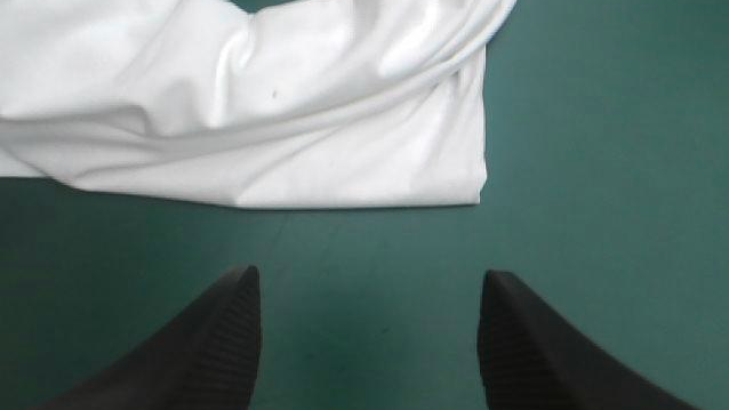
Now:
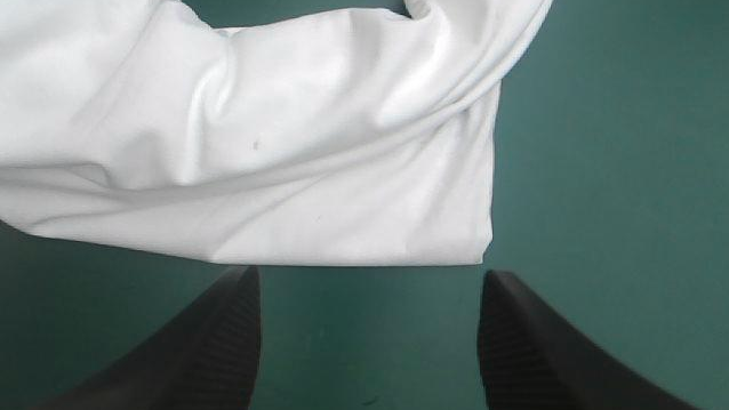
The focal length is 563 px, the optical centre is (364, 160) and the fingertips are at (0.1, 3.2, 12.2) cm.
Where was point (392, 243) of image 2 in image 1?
[397, 184]
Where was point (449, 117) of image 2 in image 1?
[442, 77]
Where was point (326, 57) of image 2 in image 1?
[333, 24]
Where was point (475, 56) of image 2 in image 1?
[461, 18]
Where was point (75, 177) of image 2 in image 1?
[116, 129]
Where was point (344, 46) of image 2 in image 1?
[348, 14]
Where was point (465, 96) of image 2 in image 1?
[455, 55]
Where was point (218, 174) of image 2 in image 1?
[243, 118]
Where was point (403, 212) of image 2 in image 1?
[406, 157]
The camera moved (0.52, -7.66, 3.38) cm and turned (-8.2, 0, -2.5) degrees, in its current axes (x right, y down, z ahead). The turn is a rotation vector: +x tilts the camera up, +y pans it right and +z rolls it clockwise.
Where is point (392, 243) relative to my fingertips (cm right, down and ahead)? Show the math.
Match in image 1: (397, 184)
Lens distortion: small
Without the rotation = (397, 184) rotated by (8.2, 0, 2.5) degrees = (398, 105)
Shift in y = 105 - 243 = -138 px
Pixels from centre = 105 - 160 = -55 px
Depth = (focal length × move down - pixels from centre × move ahead) / shift = (563 × (-7.66) - (-55) × 3.38) / (-138) = (-4312.58 - (-185.9)) / (-138) = -4126.68 / (-138) = 29.9 cm
Right of the camera = (x - centre x) × depth / focal length = (392 - 364) × 29.9 / 563 = 1.5 cm
Down from the camera = (y - centre y) × depth / focal length = (243 - 160) × 29.9 / 563 = 4.4 cm
From the fingertips = (right, down, depth) - fingertips = (1.5, 4.4, 29.9) - (0.1, 3.2, 12.2) = (1.4, 1.2, 17.7) cm
Between the fingers? no
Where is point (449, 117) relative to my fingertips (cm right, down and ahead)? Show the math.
Match in image 1: (442, 77)
Lens distortion: small
Without the rotation = (442, 77) rotated by (8.2, 0, 2.5) degrees = (450, -4)
Shift in y = -4 - 117 = -121 px
Pixels from centre = -4 - 160 = -164 px
Depth = (focal length × move down - pixels from centre × move ahead) / shift = (563 × (-7.66) - (-164) × 3.38) / (-121) = (-4312.58 - (-554.32)) / (-121) = -3758.26 / (-121) = 31.1 cm
Right of the camera = (x - centre x) × depth / focal length = (449 - 364) × 31.1 / 563 = 4.7 cm
Down from the camera = (y - centre y) × depth / focal length = (117 - 160) × 31.1 / 563 = -2.4 cm
From the fingertips = (right, down, depth) - fingertips = (4.7, -2.4, 31.1) - (0.1, 3.2, 12.2) = (4.6, -5.6, 18.9) cm
Between the fingers? no
